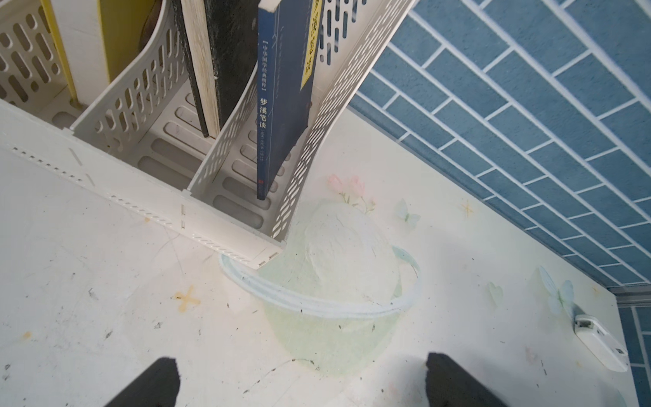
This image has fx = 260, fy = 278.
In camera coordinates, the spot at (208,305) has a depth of 24 centimetres.
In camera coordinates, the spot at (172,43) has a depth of 23 centimetres.
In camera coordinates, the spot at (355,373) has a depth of 29 centimetres.
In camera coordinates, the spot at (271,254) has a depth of 22 centimetres.
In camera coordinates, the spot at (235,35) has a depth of 23 centimetres.
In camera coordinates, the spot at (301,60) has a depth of 23 centimetres.
